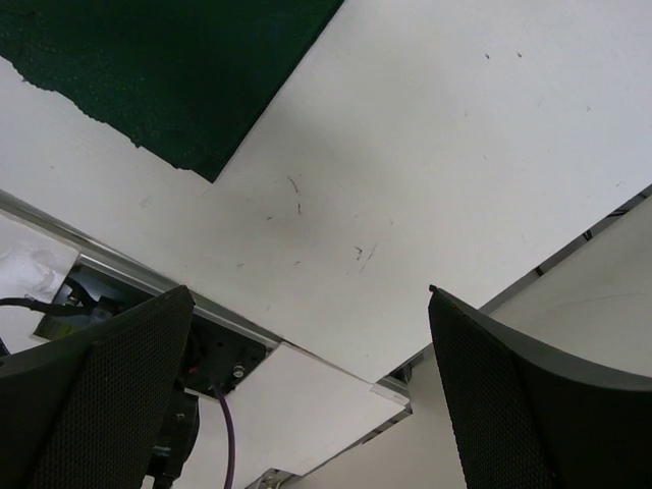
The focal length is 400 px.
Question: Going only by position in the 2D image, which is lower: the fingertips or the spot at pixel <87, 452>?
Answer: The spot at pixel <87, 452>

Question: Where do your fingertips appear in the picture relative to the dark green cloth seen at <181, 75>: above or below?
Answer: Below

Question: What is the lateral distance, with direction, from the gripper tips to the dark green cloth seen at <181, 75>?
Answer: 3.4in left

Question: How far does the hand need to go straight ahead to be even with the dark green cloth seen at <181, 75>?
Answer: About 6.3in

